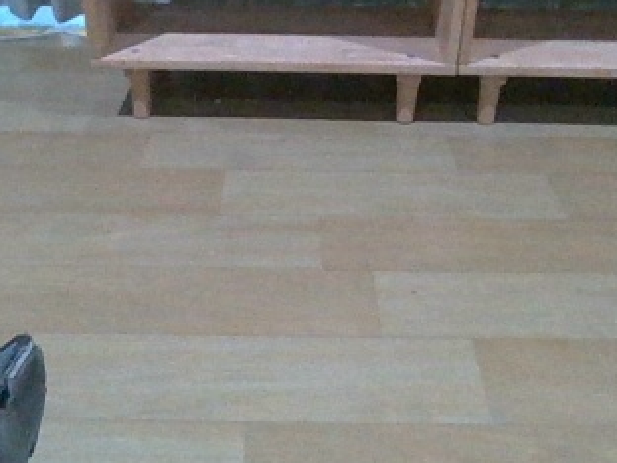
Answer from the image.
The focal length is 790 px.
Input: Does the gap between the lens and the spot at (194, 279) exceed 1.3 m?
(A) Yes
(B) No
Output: B
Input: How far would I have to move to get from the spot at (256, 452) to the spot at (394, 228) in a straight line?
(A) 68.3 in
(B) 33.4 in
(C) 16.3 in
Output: C
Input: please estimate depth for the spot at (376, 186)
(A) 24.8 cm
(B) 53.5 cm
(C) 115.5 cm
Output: C
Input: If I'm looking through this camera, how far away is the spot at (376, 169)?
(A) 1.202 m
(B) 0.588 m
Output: A
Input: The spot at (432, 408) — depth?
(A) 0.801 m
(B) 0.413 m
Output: A
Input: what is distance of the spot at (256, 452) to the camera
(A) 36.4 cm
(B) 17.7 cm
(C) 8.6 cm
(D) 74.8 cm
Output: D
